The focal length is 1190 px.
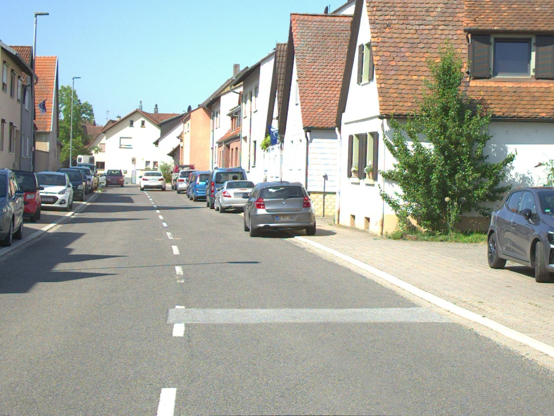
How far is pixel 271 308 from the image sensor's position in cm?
1468

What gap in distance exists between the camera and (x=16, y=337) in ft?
38.8

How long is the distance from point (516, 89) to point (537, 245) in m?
13.1

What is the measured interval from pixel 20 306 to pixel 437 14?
20363 millimetres

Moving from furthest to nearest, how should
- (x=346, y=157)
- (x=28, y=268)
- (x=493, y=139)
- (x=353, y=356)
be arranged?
(x=346, y=157) > (x=493, y=139) > (x=28, y=268) > (x=353, y=356)

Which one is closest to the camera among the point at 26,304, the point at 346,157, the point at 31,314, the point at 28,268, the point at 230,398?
the point at 230,398

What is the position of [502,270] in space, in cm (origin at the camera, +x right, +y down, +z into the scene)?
(382, 104, 2000)

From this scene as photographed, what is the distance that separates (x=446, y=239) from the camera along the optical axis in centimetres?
2900

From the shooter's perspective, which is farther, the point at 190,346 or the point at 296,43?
the point at 296,43

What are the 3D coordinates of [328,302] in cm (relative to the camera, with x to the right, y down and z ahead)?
(67, 122, 1532)

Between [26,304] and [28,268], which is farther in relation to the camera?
[28,268]

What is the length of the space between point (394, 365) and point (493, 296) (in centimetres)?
588

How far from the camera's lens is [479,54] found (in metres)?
31.2

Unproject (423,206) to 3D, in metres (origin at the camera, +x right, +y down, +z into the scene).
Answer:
(3.78, -0.05, 30.56)

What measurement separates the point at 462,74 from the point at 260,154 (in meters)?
36.7

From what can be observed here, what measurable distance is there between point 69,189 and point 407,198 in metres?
19.3

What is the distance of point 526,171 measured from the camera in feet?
99.4

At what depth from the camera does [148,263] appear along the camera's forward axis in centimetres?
2146

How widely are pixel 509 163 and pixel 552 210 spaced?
12133mm

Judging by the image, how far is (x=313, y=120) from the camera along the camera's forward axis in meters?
43.9

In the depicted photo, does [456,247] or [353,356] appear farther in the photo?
[456,247]

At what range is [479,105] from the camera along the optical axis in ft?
99.1

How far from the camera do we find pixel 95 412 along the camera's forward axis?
8.01 meters
